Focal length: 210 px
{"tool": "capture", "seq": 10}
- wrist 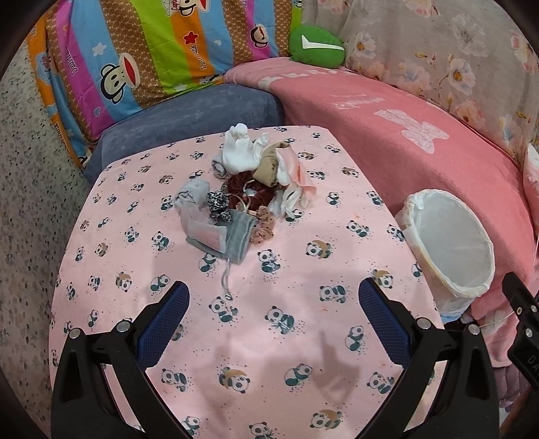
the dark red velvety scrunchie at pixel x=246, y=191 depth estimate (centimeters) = 33.3
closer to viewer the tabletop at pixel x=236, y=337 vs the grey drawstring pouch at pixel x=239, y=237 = tabletop
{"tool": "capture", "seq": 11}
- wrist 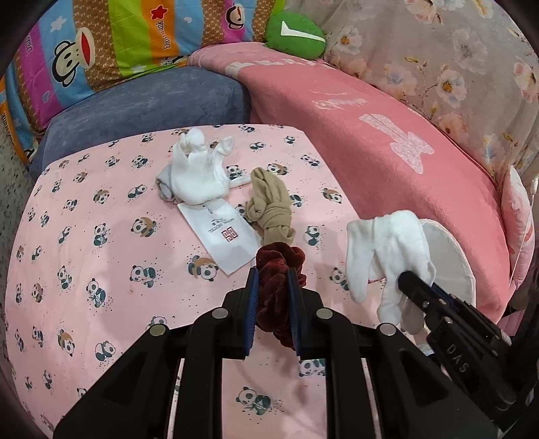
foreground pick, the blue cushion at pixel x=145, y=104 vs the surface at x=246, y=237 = surface at x=246, y=237
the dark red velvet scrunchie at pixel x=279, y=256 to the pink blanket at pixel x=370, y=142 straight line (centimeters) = 39.7
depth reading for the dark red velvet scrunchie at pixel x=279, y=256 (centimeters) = 13.5
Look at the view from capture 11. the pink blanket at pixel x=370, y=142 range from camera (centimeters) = 40.5
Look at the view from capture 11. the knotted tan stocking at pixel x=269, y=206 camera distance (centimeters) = 24.7
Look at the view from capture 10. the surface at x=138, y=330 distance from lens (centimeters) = 6.3
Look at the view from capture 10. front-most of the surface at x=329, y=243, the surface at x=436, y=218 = surface at x=329, y=243
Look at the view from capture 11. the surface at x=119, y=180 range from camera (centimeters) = 26.5
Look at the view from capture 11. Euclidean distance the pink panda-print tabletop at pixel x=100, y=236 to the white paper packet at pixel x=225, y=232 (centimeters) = 18.1
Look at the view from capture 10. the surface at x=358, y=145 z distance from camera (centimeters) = 52.4
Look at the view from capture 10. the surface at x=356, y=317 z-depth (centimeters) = 22.2
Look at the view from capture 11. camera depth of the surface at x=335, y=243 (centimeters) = 27.6
